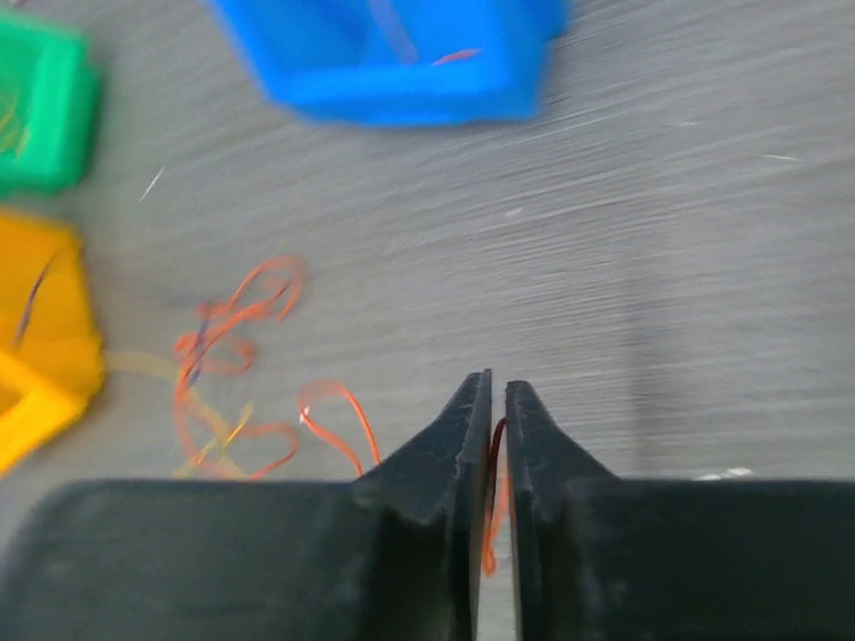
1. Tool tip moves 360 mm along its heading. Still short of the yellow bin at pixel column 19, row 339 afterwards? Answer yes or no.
no
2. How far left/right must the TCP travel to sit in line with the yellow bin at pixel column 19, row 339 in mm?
322 to the left
